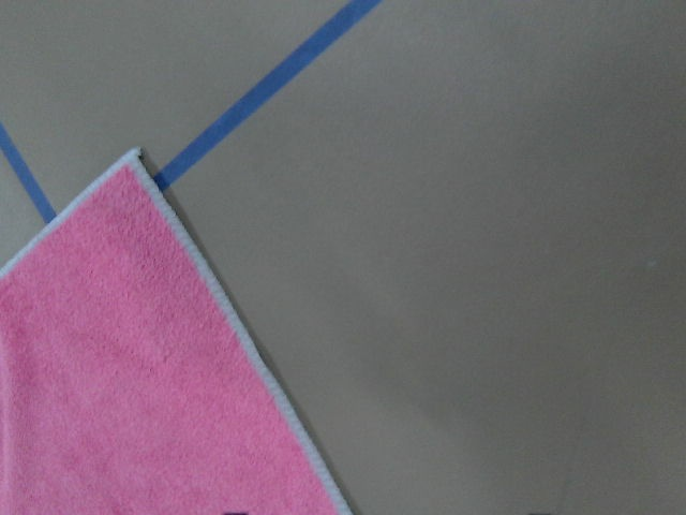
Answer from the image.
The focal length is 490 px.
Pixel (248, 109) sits 9.8 inches from the camera.
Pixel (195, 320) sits 10.5 inches from the camera.
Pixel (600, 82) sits 7.8 inches from the camera.
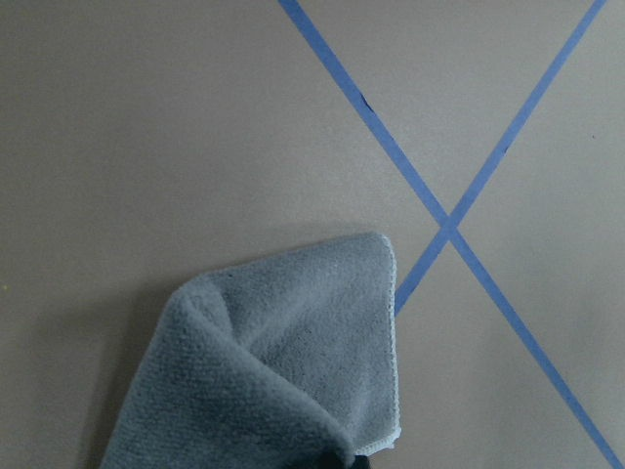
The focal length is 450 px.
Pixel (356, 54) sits 10.2 inches from the camera.
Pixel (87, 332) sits 7.2 inches from the camera.
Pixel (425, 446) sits 10.8 inches from the camera.
